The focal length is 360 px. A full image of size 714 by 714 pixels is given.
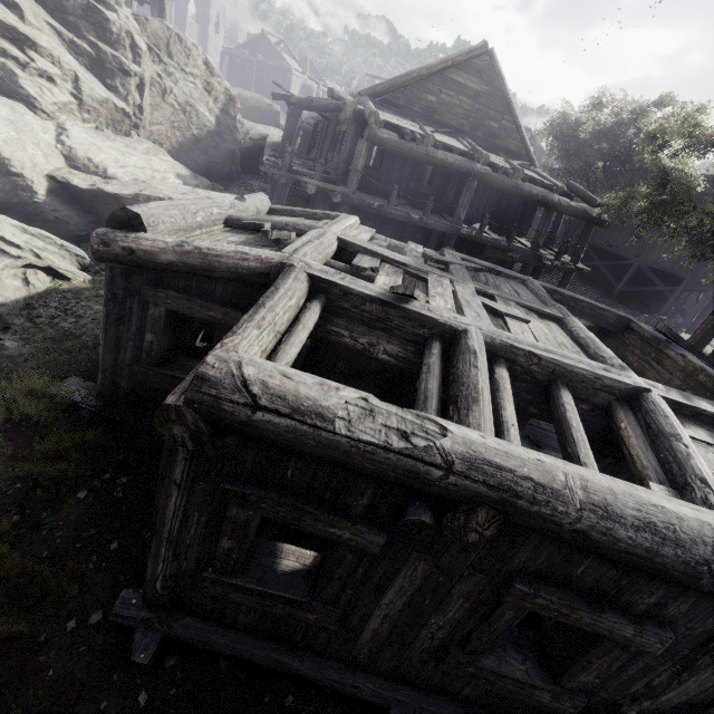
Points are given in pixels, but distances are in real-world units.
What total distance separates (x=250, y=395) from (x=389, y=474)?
1091 millimetres

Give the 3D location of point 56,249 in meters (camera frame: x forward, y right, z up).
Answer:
(8.28, -6.97, 2.50)

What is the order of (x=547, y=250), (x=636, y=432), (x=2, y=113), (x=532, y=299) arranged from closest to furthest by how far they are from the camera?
(x=636, y=432) → (x=532, y=299) → (x=2, y=113) → (x=547, y=250)

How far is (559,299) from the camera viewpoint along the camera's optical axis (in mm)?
8297

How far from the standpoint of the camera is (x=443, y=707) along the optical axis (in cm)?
362

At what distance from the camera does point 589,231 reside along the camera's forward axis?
634 inches

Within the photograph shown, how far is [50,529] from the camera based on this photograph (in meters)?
4.15

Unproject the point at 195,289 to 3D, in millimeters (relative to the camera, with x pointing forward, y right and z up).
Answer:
(4617, -2085, 873)

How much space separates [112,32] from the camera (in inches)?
461

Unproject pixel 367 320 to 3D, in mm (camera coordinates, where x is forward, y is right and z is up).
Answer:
(4320, 128, 439)

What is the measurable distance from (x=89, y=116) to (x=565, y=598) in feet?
54.5

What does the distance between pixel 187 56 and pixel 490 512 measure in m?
20.6

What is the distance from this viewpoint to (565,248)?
1614 cm

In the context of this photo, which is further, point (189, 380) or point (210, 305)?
point (210, 305)

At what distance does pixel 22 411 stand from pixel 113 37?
44.4 ft

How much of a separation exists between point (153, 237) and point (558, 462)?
495 cm

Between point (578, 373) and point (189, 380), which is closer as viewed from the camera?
point (189, 380)

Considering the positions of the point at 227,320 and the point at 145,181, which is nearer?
the point at 227,320

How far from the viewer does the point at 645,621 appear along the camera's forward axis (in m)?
2.79

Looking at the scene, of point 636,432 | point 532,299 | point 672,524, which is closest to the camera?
point 672,524

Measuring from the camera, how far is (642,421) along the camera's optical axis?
4012mm

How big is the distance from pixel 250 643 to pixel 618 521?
3.54 metres

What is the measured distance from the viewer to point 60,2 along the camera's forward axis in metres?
10.8
